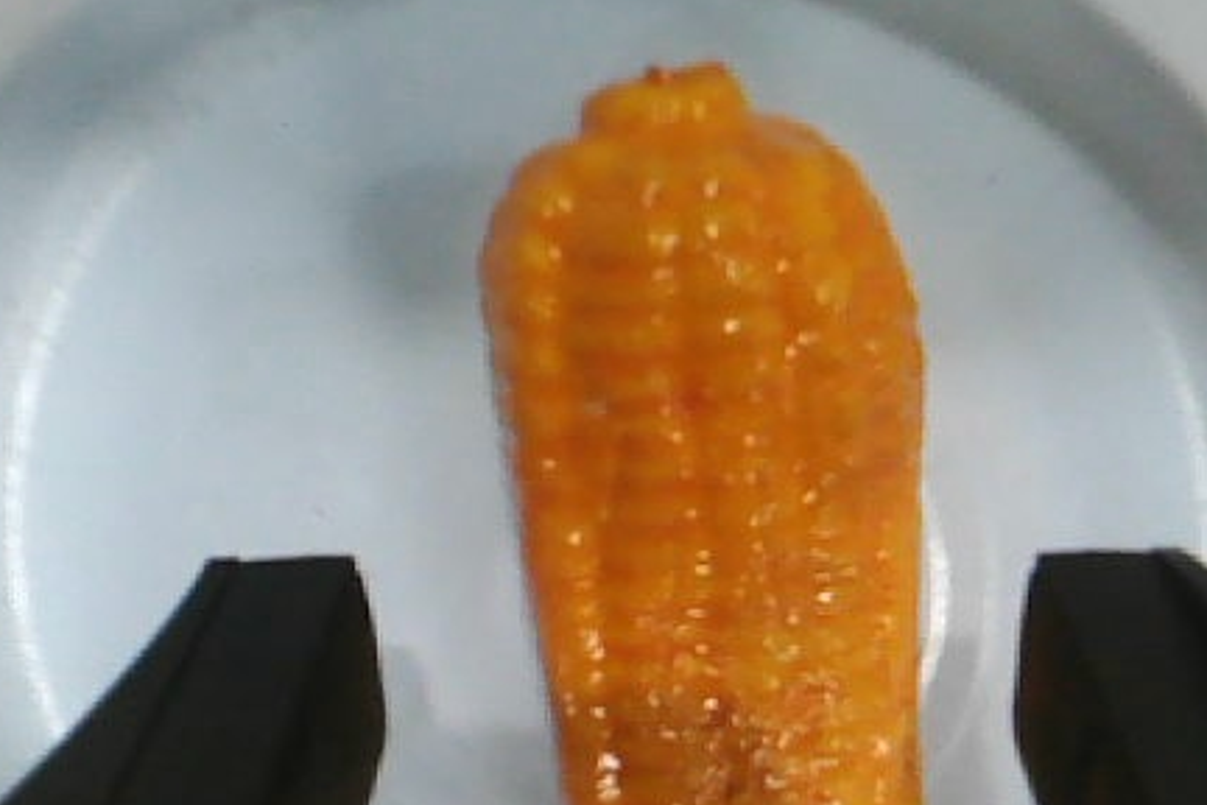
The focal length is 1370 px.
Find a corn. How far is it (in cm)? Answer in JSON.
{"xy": [702, 308], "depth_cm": 12.9}
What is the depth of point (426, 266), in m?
0.174
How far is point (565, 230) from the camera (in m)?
0.131
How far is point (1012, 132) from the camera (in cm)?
16.7
